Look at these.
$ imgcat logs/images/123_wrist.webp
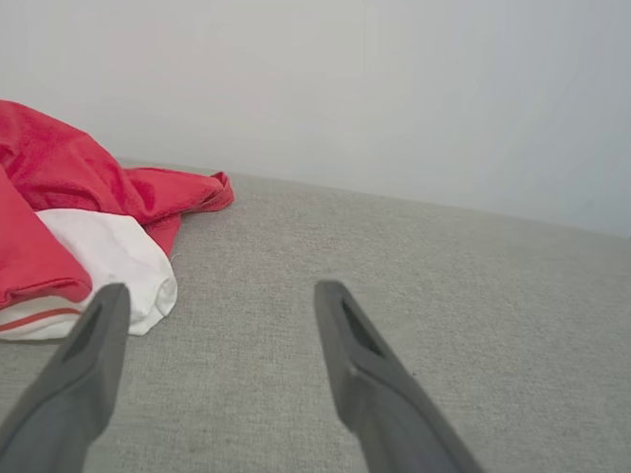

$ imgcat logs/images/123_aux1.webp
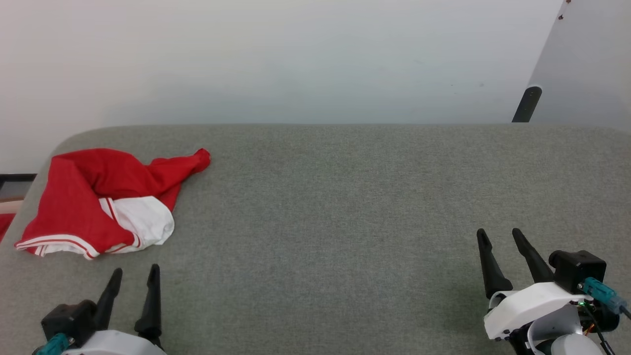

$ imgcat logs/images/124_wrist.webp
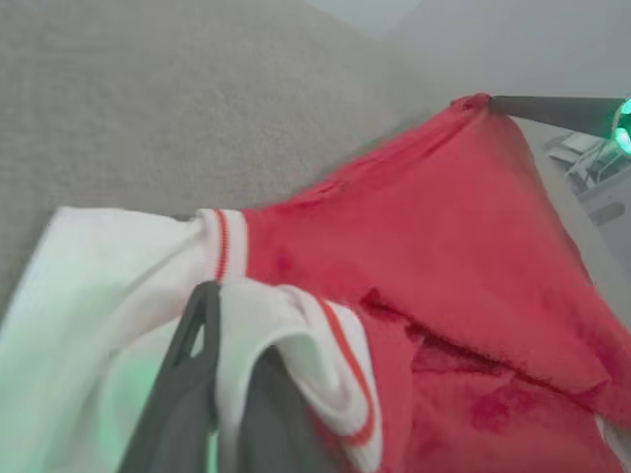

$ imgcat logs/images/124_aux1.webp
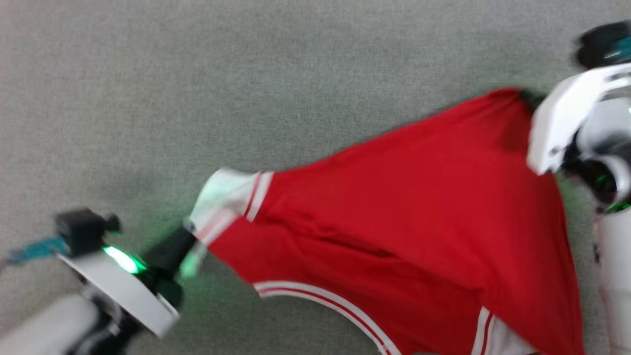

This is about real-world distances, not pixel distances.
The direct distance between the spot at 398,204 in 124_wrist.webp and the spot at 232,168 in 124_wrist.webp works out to 103 mm.
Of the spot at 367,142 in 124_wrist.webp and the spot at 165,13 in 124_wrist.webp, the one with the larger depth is the spot at 367,142 in 124_wrist.webp.
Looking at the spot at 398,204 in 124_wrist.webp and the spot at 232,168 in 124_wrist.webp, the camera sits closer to the spot at 232,168 in 124_wrist.webp.
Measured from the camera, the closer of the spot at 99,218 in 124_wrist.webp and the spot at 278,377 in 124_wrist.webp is the spot at 278,377 in 124_wrist.webp.
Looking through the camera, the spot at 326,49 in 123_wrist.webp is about 570 mm away.
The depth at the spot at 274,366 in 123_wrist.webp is 246 mm.
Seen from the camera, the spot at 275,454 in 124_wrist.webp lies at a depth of 63 mm.
